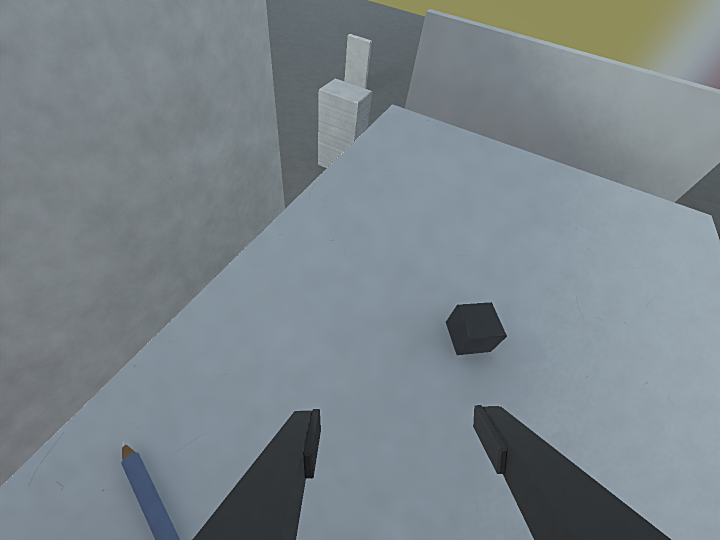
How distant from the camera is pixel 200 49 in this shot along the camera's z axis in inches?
19.49

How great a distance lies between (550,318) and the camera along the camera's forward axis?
0.332 m

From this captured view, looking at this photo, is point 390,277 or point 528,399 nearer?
point 528,399

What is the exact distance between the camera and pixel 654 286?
1.237 ft

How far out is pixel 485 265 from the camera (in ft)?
1.204

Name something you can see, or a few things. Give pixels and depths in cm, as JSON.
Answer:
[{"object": "cube", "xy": [475, 328], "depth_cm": 27.5}, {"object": "pen", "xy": [147, 495], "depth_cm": 20.2}]

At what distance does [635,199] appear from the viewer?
483 mm

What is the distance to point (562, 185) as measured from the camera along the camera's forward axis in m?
0.483

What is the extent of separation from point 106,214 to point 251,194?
0.333m

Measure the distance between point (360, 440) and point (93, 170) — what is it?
0.477 meters

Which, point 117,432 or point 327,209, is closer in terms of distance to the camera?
point 117,432

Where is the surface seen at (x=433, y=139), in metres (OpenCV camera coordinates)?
(0.118, -0.210, 0.522)

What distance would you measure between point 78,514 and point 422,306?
0.290 m

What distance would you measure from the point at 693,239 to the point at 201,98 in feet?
2.490

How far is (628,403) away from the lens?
11.24 inches

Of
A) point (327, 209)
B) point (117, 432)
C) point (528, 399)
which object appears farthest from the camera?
point (327, 209)

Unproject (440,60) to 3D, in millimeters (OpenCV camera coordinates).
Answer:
(152, -395, 610)

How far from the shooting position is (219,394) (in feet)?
0.827
